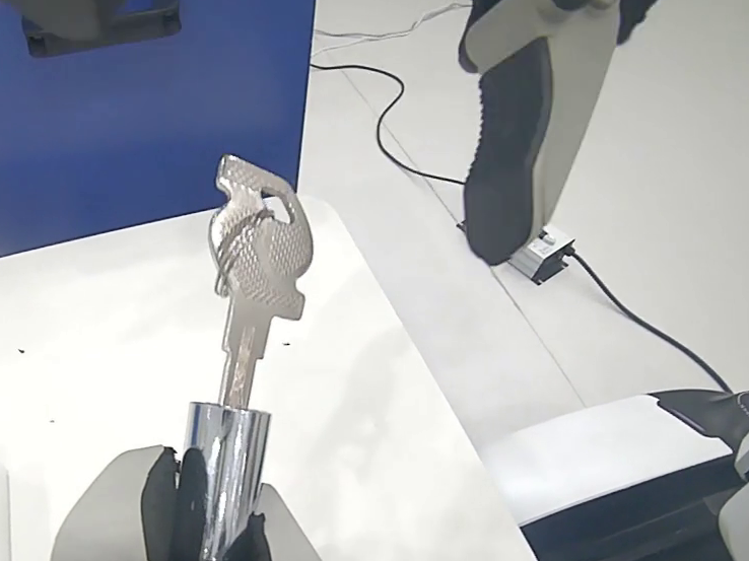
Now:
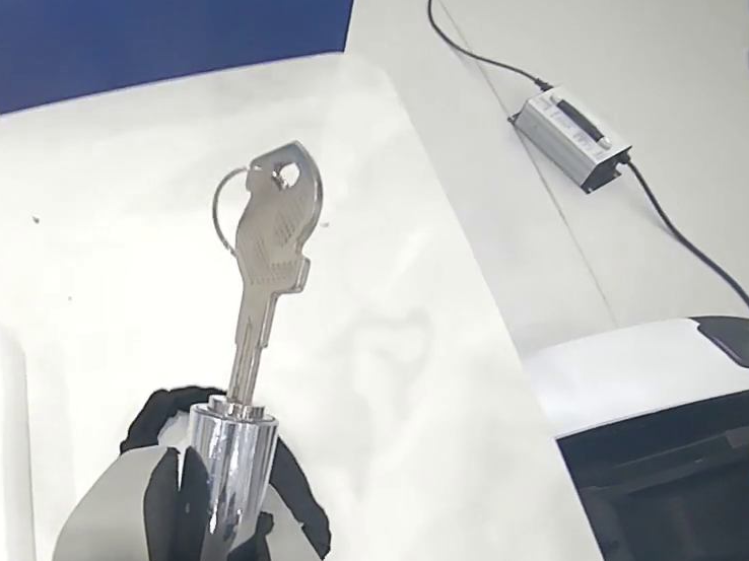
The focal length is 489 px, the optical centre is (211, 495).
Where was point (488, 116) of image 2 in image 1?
[438, 224]
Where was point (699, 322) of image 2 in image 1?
[658, 397]
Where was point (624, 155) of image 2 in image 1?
[569, 248]
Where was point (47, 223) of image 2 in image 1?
[31, 357]
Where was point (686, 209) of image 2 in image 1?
[634, 290]
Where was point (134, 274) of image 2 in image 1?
[112, 396]
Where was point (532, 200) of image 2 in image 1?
[487, 294]
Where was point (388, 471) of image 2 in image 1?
out of view
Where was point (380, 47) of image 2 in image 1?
[336, 172]
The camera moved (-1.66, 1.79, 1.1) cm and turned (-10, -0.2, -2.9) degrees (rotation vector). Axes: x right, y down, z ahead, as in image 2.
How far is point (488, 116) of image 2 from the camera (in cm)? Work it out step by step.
Match in image 1: (438, 224)
Lens distortion: too large to triangulate
Depth: about 122.6 cm
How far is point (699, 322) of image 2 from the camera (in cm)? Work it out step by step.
Match in image 1: (658, 397)
Lens distortion: too large to triangulate
Depth: about 67.9 cm
